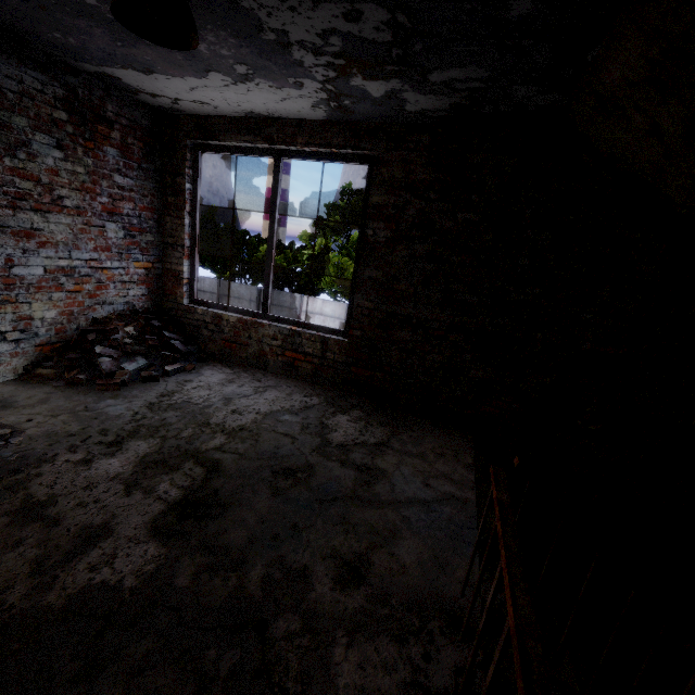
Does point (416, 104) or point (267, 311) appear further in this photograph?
point (267, 311)

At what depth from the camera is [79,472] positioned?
2477 millimetres

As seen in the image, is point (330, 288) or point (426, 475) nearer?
point (426, 475)

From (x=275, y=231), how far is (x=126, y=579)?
12.9 feet

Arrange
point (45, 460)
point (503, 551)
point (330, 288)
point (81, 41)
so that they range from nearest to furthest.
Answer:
point (503, 551) → point (45, 460) → point (81, 41) → point (330, 288)

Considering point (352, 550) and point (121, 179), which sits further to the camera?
point (121, 179)

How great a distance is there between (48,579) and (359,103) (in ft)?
14.0

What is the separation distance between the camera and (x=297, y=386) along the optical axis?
4.60m

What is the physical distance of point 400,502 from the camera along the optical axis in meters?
2.67

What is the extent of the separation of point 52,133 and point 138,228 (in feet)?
4.21

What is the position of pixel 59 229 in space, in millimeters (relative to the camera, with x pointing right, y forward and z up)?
(-3124, 3766, 1277)

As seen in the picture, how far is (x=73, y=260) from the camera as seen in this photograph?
13.0 ft

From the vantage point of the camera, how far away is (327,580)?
6.40 feet

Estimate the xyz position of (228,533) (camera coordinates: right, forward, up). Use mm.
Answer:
(-739, 2158, -1157)

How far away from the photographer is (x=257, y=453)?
3018 mm

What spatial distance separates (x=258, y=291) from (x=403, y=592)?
20.8 metres

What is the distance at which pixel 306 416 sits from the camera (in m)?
3.81

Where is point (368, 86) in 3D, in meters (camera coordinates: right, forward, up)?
(0.19, 3.06, 2.30)

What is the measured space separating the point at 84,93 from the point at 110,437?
11.9 feet

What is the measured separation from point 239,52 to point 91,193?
8.06 feet

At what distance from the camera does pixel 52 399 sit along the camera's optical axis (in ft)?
11.1

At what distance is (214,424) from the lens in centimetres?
338

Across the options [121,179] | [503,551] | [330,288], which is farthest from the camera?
[330,288]
